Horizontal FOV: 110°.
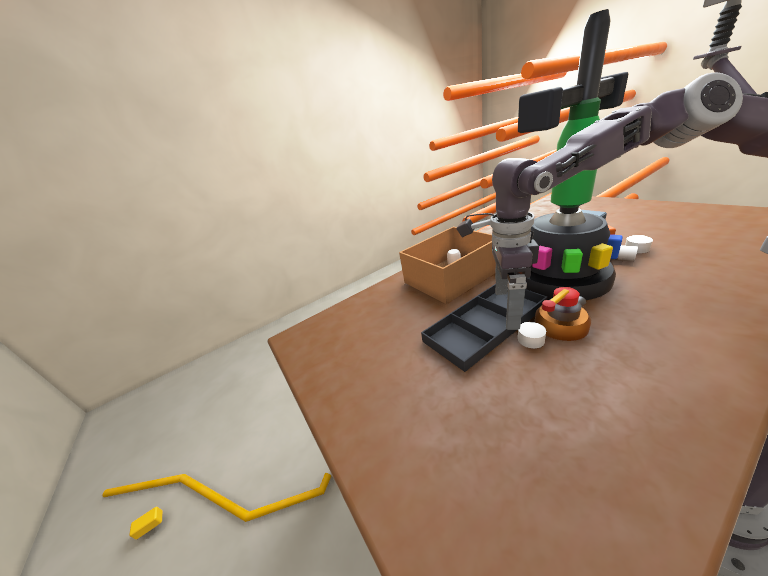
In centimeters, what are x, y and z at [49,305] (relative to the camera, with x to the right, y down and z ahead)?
(-201.4, 10.5, 164.0)

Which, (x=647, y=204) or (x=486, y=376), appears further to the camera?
(x=647, y=204)

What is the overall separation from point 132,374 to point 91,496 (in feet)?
2.71

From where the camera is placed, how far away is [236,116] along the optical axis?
184.3cm

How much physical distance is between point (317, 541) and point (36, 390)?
1.96 m

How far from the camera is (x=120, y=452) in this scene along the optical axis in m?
1.58

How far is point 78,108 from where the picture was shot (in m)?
1.46

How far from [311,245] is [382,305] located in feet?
5.51

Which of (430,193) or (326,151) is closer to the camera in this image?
(326,151)

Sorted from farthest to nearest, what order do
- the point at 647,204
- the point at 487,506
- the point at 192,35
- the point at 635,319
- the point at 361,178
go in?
the point at 361,178 > the point at 192,35 > the point at 647,204 > the point at 635,319 > the point at 487,506

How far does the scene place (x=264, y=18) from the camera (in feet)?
5.77

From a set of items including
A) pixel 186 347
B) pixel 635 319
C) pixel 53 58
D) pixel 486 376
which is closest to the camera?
pixel 486 376

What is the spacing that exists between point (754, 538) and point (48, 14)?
11.185 feet

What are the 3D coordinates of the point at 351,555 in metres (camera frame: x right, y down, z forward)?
(-0.119, 0.980, 0.998)

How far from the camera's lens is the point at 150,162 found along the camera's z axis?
1.68 meters

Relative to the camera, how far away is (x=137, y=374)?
6.601ft

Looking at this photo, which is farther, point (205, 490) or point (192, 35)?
point (192, 35)

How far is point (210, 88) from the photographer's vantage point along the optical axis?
172.5cm

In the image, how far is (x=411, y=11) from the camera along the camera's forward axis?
2.26m

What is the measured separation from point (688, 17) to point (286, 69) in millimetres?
2606

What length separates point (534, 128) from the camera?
0.60 meters

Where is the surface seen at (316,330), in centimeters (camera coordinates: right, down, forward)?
(-22.2, 14.0, 89.5)

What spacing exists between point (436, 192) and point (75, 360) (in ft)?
10.78
